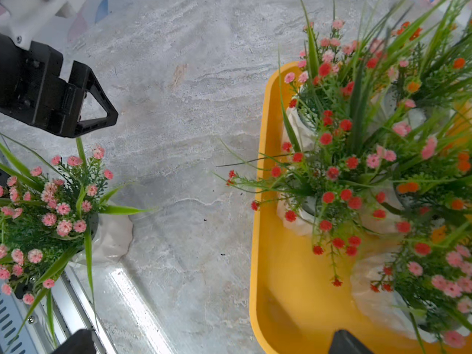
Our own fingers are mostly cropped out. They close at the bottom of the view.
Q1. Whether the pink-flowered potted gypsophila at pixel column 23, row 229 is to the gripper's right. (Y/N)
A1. N

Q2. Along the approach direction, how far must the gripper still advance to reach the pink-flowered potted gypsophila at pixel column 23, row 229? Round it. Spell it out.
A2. fourteen centimetres

